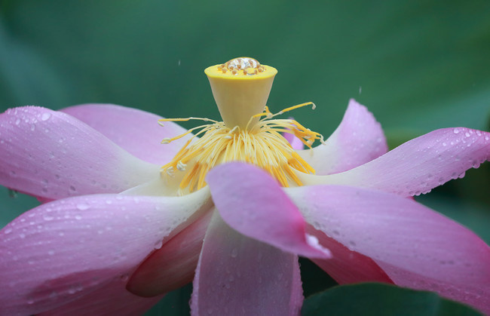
How much is the width of the yellow seed pod at (240, 89)?
approx. 3.0 centimeters
Does the flower center at (240, 130) stretch wider than 10 centimeters?
no
